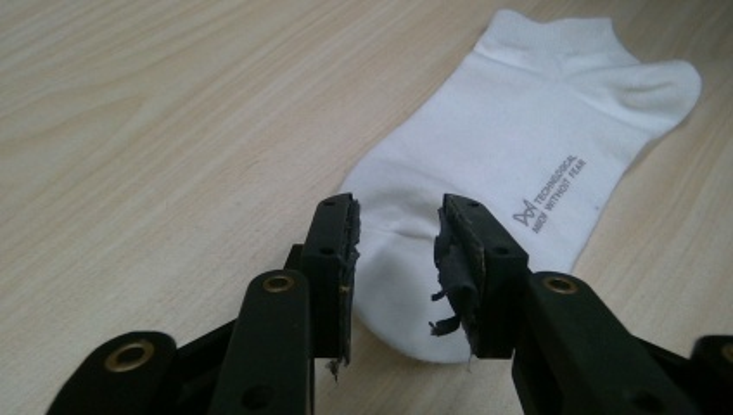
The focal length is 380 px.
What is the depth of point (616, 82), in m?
0.164
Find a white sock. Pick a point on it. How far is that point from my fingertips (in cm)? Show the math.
Where the fingertips would meet: at (398, 232), depth: about 11.4 cm
White sock: at (528, 134), depth: about 15.8 cm
Forward = object depth - fingertip depth = 15.8 - 11.4 = 4.4 cm
Right of the fingertips: about 5.9 cm
Down from the fingertips: about -3.9 cm
Total distance = sqrt(forward^2 + right^2 + down^2) = sqrt(4.4^2 + 5.9^2 + (-3.9)^2) = 8.3 cm
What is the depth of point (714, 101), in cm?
17.3
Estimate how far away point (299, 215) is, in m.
0.136
